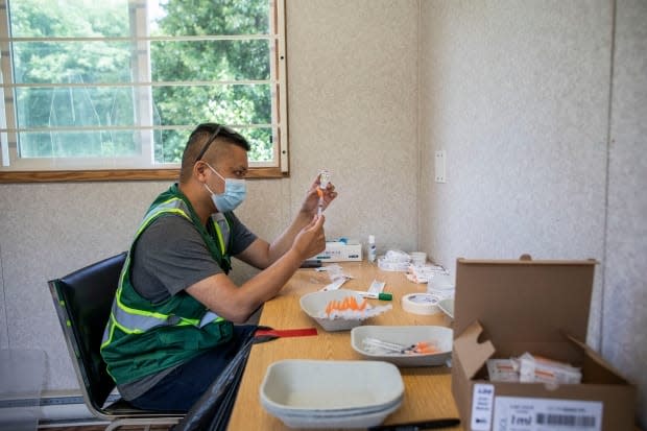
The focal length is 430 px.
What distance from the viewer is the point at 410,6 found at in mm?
2086

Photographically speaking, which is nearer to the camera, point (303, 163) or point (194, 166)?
point (194, 166)

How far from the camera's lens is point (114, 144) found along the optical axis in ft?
6.93

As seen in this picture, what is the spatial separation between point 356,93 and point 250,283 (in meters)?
1.22

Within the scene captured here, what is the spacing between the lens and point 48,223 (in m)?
2.09

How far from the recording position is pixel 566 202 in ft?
3.06

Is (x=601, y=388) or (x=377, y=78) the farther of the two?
(x=377, y=78)

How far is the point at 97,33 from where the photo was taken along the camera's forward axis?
6.82 ft

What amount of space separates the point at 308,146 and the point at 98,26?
1156mm

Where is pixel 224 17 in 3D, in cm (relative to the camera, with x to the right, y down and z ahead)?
(-48, -97, 211)

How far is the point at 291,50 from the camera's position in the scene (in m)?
2.09

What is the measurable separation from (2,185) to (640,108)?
2.45 meters

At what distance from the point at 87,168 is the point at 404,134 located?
155cm

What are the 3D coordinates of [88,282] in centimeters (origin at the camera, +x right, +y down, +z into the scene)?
(-73, 21, 135)

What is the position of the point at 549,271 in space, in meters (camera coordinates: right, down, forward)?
(0.36, 0.09, 0.69)

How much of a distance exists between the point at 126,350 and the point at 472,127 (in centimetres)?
132

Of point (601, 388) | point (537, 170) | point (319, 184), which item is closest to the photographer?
point (601, 388)

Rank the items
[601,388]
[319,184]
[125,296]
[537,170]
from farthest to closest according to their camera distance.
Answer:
[319,184] → [125,296] → [537,170] → [601,388]

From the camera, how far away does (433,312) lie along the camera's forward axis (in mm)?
1262

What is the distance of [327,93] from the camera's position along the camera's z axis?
212cm

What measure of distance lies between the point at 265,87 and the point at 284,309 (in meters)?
1.22

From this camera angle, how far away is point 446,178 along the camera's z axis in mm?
1772

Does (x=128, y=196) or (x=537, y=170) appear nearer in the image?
(x=537, y=170)
